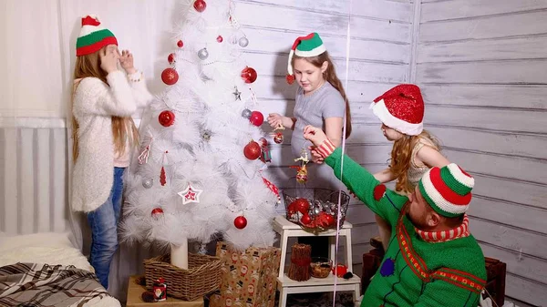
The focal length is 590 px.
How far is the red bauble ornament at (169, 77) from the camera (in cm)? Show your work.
Edges: (169, 67), (169, 85)
Physical size ≈ 7.3 cm
Size in the image = 85 − 67 = 18 px
Distance from the camera = focal length × physical size ÷ size in the image = 590 × 7.3 ÷ 18 = 239.3 cm
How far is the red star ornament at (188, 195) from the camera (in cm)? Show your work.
Edges: (177, 193), (201, 193)
Physical size ≈ 9.8 cm
Size in the image = 201 − 177 = 24 px
Distance from the camera = focal length × physical size ÷ size in the image = 590 × 9.8 ÷ 24 = 240.9 cm
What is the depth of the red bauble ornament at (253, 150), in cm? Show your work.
Edges: (252, 140), (252, 160)
Physical size ≈ 8.4 cm
Size in the image = 160 − 140 = 20 px
Distance from the camera = focal length × physical size ÷ size in the image = 590 × 8.4 ÷ 20 = 247.8 cm
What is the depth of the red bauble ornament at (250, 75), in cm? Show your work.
Edges: (249, 66), (249, 83)
Physical size ≈ 7.3 cm
Size in the image = 83 − 66 = 17 px
Distance from the camera = focal length × physical size ÷ size in the image = 590 × 7.3 ÷ 17 = 253.4 cm
